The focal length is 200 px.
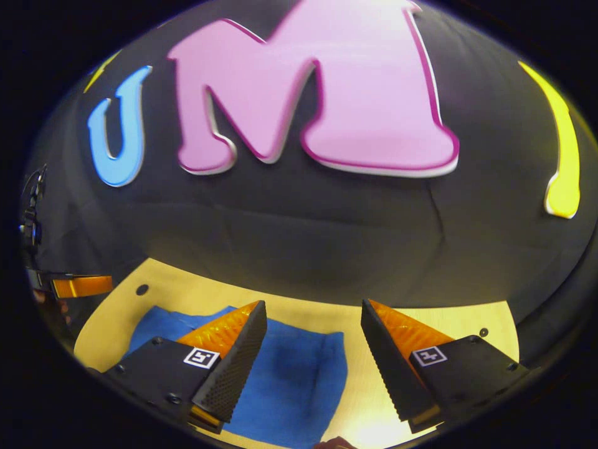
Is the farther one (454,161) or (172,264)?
(172,264)

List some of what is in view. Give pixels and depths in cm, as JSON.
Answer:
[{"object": "blue garment", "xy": [293, 380], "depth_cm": 23.2}]

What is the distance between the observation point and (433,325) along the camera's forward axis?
280mm

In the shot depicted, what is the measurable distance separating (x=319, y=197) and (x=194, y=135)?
193 millimetres

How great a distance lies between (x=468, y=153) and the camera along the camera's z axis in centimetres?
12.8

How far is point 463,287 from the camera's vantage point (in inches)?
9.60

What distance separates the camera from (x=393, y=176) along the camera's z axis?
17.7cm

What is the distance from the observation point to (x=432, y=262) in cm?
23.1

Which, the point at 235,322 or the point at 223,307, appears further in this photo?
the point at 223,307

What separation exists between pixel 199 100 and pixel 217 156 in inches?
3.71

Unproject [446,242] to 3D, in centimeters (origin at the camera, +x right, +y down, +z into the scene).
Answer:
(18.6, 2.5, 20.3)

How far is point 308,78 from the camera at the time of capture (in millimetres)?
137

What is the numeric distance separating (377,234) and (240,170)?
192 millimetres

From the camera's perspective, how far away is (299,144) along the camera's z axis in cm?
18.8

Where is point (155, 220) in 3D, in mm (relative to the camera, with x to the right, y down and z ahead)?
(-343, -13, 388)

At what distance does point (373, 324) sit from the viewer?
0.356 ft

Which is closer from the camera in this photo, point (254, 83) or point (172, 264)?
point (254, 83)

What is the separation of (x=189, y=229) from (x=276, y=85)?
0.331 metres
